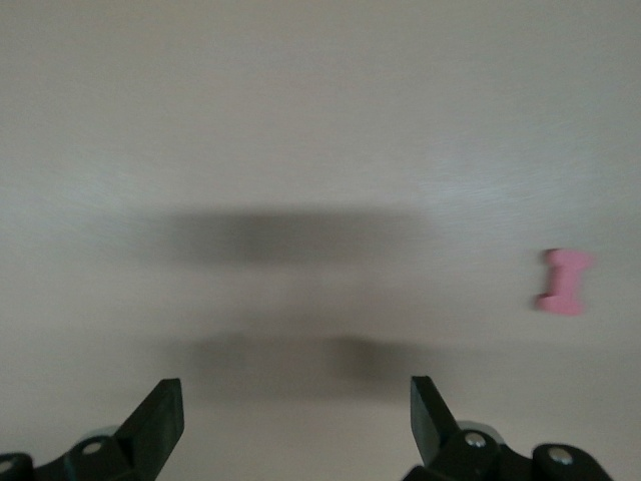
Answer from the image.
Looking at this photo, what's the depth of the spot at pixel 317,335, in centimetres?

21.1 centimetres

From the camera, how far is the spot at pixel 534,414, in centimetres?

19.7 centimetres

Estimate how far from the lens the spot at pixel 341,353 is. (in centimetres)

21.0 centimetres

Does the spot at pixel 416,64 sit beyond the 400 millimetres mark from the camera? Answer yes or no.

no

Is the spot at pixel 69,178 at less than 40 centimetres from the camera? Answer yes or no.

yes

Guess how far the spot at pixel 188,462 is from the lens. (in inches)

8.9 inches

